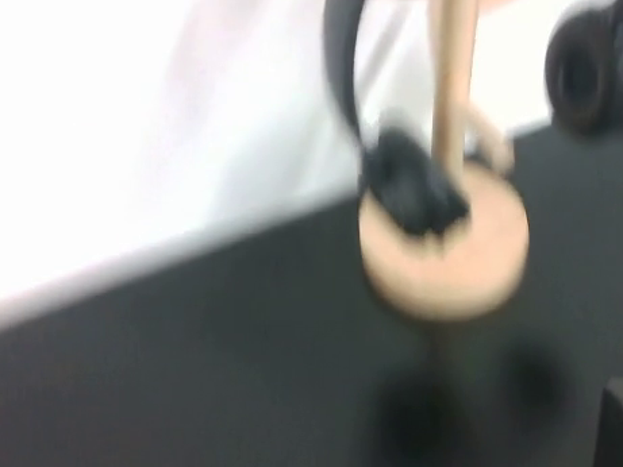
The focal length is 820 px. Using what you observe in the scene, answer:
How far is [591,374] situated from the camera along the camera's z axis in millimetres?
477

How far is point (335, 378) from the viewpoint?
1.655ft

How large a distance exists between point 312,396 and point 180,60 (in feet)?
0.736

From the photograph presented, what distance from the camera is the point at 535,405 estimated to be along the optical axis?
468mm

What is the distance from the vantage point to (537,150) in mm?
627

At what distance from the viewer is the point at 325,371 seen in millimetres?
510

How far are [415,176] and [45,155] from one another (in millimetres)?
240

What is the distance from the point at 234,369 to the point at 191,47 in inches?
7.99

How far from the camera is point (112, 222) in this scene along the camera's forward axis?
587 mm

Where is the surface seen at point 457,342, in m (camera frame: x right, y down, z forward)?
(0.092, 0.068, 0.510)

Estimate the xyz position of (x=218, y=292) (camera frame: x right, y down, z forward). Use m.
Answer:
(-0.065, 0.041, 0.575)

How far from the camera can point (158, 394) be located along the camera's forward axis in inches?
20.50

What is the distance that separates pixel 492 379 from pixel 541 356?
34 millimetres

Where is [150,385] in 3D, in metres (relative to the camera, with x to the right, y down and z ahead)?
(-0.102, 0.097, 0.527)

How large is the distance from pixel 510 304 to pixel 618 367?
0.079m

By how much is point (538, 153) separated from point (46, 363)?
385 mm

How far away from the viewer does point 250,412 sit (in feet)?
1.634

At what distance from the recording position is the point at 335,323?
21.08 inches
